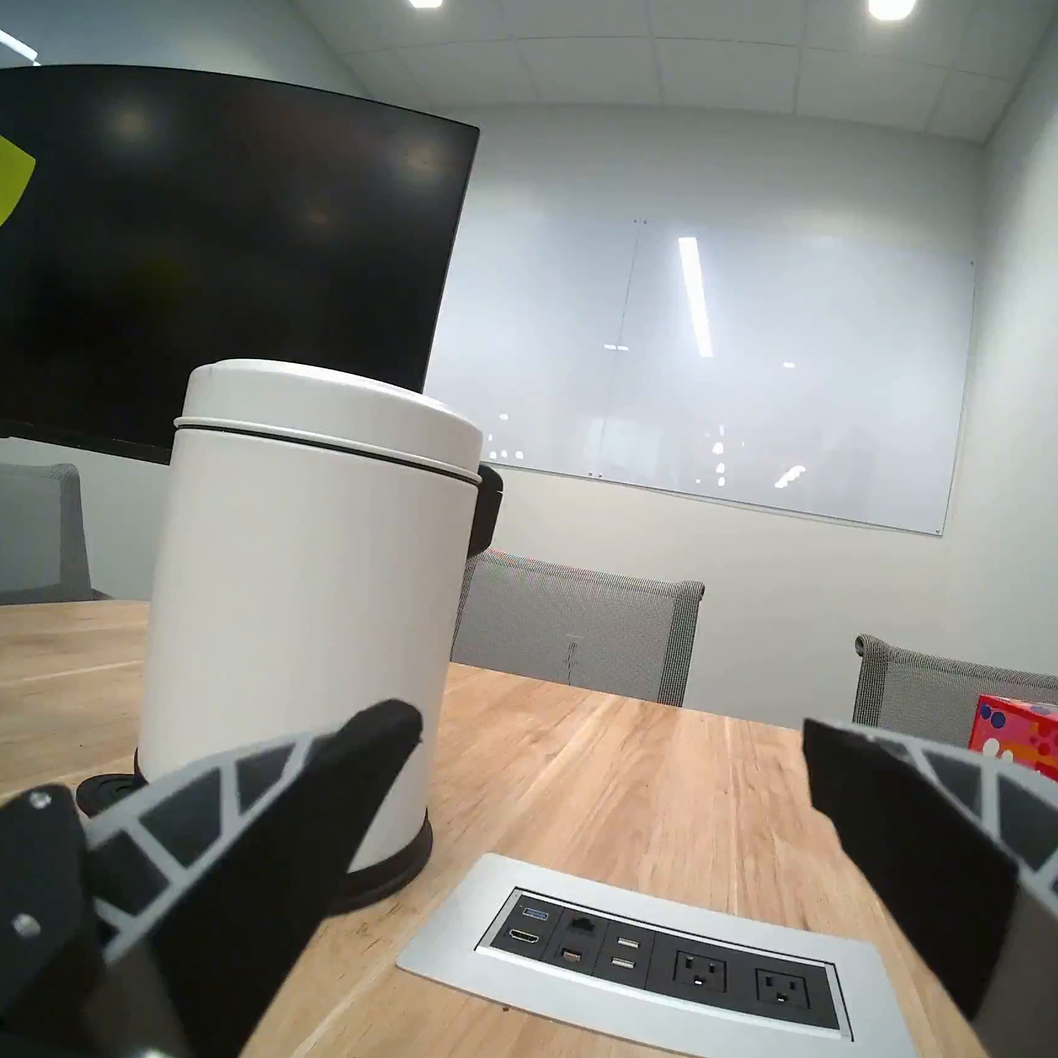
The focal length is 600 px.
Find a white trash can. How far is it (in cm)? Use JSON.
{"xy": [322, 490], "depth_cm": 26.4}
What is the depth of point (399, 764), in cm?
10.1
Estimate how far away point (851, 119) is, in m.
2.435
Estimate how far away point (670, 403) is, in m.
2.584
